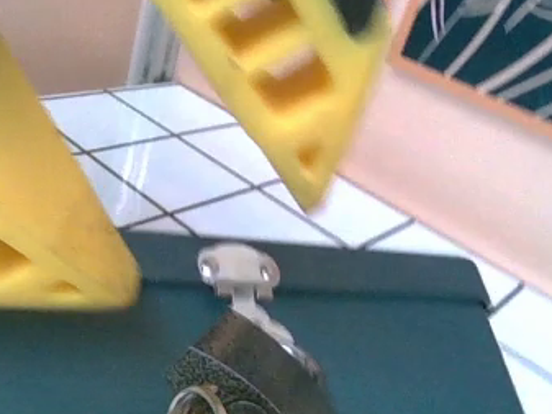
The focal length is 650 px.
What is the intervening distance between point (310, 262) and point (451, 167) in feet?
1.400

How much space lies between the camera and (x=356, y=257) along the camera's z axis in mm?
182

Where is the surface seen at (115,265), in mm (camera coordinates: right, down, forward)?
(-29, 11, 114)

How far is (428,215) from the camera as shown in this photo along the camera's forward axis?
58.8cm

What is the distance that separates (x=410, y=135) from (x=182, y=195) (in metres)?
0.221

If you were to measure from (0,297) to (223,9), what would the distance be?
0.207 ft

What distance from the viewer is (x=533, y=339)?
45.6 cm

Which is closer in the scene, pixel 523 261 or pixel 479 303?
pixel 479 303

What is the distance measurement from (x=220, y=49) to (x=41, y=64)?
1.915ft

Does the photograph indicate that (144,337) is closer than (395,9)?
Yes

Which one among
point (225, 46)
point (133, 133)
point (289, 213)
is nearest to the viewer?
point (225, 46)

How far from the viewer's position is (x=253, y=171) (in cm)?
56.5

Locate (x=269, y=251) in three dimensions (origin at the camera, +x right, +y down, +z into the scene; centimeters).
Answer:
(-0.2, 1.2, 16.8)

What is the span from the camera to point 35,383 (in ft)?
0.393

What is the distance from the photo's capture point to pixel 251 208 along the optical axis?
1.652 feet

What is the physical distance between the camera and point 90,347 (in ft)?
0.425

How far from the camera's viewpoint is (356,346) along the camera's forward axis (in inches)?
6.32

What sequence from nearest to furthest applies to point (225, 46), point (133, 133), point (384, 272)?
point (225, 46), point (384, 272), point (133, 133)

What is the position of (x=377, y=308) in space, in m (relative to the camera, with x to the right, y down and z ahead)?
(0.026, 0.027, 0.173)

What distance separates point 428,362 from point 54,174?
0.354 ft

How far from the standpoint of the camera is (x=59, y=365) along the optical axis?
124mm

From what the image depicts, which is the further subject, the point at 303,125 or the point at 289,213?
the point at 289,213

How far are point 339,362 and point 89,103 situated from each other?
0.495 m
